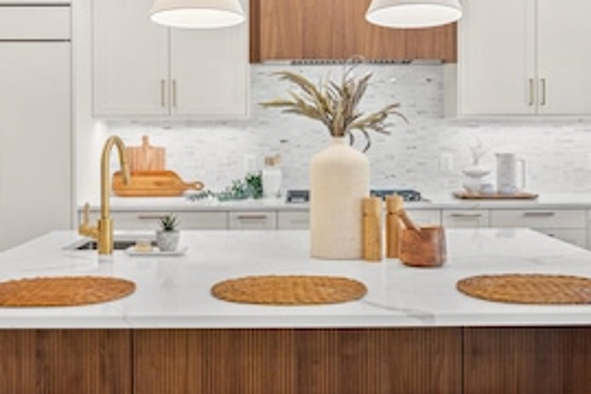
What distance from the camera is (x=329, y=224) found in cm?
207

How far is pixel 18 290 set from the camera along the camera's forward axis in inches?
65.5

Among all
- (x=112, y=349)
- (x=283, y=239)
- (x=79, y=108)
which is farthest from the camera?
(x=79, y=108)

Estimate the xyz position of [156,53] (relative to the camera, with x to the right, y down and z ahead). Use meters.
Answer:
(-0.83, -0.86, 4.11)

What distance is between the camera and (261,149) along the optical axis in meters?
4.55

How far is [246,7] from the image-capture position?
4143 millimetres

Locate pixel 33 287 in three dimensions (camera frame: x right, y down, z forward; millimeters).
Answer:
(-626, 213, 1688)

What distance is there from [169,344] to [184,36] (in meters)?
2.75

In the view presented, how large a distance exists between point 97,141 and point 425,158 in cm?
211

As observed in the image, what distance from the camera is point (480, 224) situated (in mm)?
4034

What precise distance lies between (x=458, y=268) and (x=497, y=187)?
2.55m

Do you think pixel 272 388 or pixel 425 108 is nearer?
pixel 272 388

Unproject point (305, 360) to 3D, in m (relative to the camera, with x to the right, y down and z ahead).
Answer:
(0.02, 0.39, 1.73)

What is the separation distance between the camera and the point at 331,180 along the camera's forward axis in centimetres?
205

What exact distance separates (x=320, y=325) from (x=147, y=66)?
9.97ft

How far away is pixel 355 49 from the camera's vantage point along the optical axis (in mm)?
4155

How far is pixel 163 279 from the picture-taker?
6.02 ft

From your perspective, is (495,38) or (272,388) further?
(495,38)

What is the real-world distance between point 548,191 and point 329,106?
2.94 meters

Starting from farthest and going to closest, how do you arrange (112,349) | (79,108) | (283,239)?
(79,108)
(283,239)
(112,349)

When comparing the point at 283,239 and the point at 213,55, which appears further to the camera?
the point at 213,55

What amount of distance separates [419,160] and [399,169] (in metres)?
0.14

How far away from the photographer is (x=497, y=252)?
2184 mm
